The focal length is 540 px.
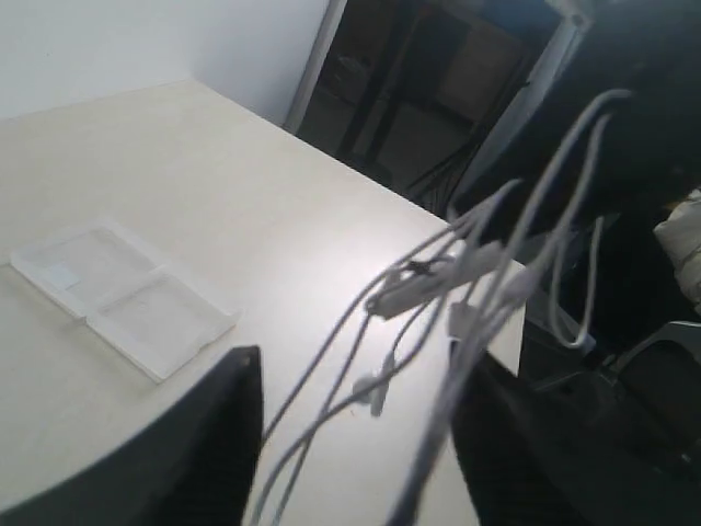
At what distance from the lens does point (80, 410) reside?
0.400 m

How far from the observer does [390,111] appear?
8.948ft

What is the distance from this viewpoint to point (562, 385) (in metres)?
1.788

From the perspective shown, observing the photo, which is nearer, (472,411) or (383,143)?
(472,411)

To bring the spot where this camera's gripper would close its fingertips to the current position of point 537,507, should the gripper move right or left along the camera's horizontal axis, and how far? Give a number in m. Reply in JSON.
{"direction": "right", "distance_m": 0.023}

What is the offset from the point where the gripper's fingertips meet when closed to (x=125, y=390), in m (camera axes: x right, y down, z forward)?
(-0.176, 0.087, 0.307)

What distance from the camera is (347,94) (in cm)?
347.7

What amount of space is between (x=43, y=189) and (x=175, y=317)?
22.1 centimetres

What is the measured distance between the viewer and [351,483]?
0.439 metres

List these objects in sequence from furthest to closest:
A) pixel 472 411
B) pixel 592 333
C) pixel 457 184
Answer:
pixel 457 184 > pixel 592 333 > pixel 472 411

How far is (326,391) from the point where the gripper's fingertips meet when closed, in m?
0.404

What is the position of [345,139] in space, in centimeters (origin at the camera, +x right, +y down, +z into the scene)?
(-1.4, -50.6, 275.3)

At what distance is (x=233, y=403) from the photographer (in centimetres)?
9.6

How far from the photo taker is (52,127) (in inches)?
26.76

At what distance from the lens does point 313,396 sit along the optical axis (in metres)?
0.496

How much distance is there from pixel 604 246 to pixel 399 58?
153.8 centimetres

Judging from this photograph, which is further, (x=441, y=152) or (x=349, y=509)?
(x=441, y=152)

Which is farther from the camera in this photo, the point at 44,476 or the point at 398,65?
the point at 398,65

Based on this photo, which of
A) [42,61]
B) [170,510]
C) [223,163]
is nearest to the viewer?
[170,510]

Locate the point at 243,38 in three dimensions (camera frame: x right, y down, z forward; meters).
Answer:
(-0.209, -0.400, 1.085)

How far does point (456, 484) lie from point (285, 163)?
1.771ft

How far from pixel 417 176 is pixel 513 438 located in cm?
280.9

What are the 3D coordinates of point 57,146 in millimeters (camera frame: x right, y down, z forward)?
(-348, -111, 652)

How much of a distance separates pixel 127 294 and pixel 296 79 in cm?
107.6

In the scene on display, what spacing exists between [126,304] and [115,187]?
19.4cm

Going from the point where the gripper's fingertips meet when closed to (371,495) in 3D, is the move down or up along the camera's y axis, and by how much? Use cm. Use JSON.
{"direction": "down", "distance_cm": 17.5}

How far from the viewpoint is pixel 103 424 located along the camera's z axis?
398mm
